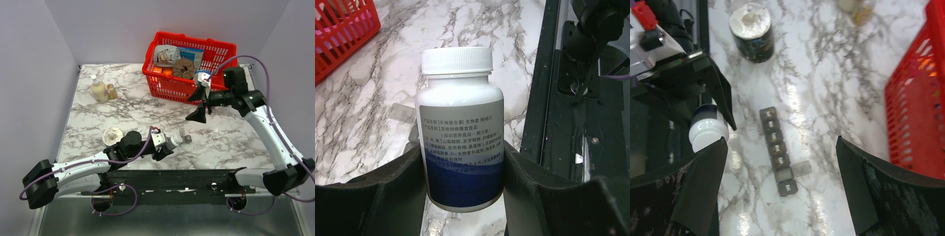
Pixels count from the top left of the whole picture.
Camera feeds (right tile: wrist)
Relative to the end effector, the containers at (777, 152) falls on the left.
Along the tool axis, the containers at (777, 152) sits beyond the tool tip by 14 cm.
